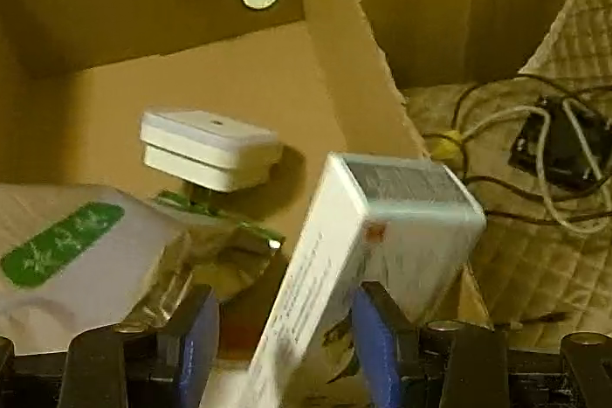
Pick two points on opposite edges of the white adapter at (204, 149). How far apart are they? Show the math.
Physical size ≈ 7.1 cm
Edges: (140, 130), (270, 169)
Apparent size = sqrt((270 - 140)^2 + (169 - 130)^2) = 136 px
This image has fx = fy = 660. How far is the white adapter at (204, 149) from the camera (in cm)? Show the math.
Distance = focal length * physical size / apparent size = 660 * 7.1 / 136 = 34.5 cm
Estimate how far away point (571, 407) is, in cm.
7.5
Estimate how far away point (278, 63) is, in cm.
43.6
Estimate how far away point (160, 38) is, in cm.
44.6
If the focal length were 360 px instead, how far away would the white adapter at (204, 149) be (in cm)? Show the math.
Distance = focal length * physical size / apparent size = 360 * 7.1 / 136 = 18.8 cm
